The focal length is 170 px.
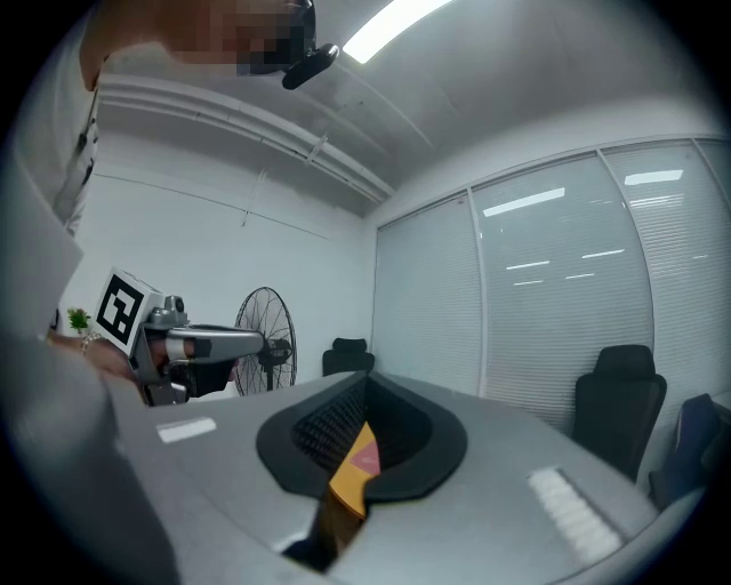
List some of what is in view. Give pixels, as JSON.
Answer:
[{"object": "pink mat", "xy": [366, 458]}, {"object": "table", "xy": [345, 481]}]

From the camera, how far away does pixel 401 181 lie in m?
1.87

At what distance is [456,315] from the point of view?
3.960ft

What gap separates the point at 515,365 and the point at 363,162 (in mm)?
2772

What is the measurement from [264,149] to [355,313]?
7.501 feet

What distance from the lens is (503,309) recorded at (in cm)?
96.1

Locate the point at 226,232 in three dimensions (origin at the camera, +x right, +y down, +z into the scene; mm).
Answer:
(-1280, -519, 1279)

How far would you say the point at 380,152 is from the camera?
1908 mm

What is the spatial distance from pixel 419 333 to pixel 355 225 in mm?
1588

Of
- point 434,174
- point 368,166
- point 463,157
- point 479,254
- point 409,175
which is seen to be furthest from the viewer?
point 368,166

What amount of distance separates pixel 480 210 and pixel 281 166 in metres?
2.13

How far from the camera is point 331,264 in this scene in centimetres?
193.7

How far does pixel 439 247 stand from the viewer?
141.0 centimetres

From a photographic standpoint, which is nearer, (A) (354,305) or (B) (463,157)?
(B) (463,157)

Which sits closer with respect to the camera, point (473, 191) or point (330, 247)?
point (473, 191)

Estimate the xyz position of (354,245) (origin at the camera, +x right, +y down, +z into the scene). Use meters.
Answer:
(-0.157, -0.566, 2.160)

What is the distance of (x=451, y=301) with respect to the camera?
4.117 ft

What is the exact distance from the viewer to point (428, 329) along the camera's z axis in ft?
4.45
